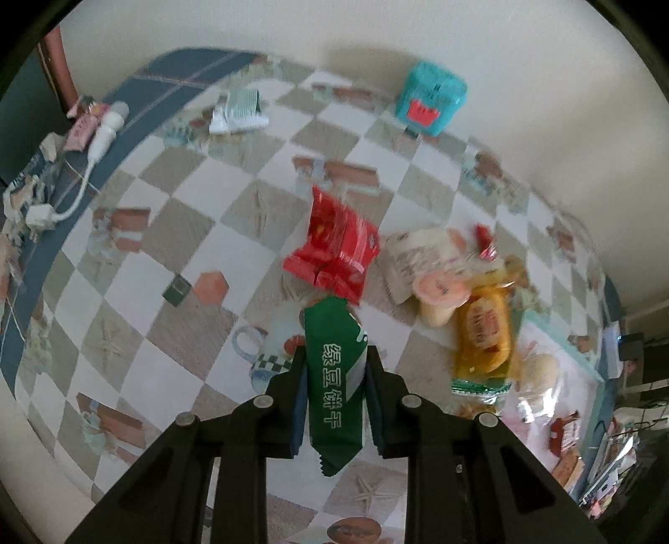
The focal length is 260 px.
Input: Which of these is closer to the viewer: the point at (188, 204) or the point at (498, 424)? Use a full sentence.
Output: Comparing the point at (188, 204) and the point at (498, 424), the smaller distance from the camera belongs to the point at (498, 424).
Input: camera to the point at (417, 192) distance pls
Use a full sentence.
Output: Seen from the camera, the point at (417, 192) lies at a depth of 26.2cm.
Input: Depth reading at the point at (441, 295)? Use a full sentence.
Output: The point at (441, 295) sits 18.8cm from the camera.
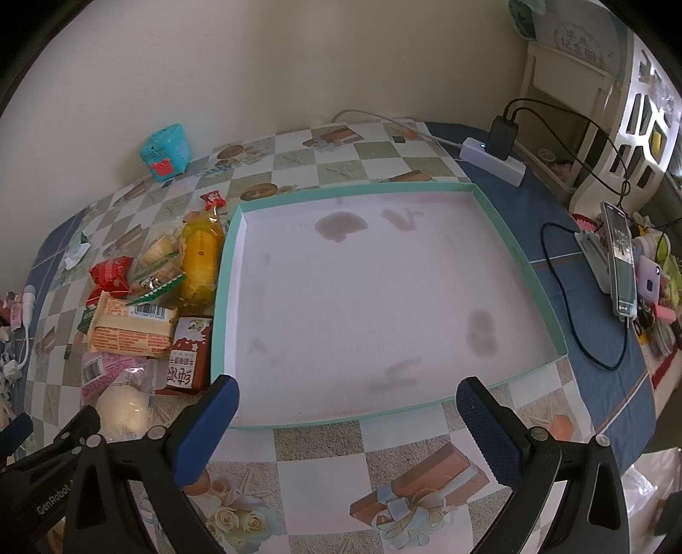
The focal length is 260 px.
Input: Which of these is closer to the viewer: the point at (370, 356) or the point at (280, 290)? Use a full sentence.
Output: Comparing the point at (370, 356) and the point at (280, 290), the smaller distance from the camera belongs to the point at (370, 356).
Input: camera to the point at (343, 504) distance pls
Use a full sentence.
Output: Seen from the camera, the point at (343, 504) lies at a depth of 14.7cm.
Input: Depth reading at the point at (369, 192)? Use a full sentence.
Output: The point at (369, 192) sits 28.1cm from the camera.
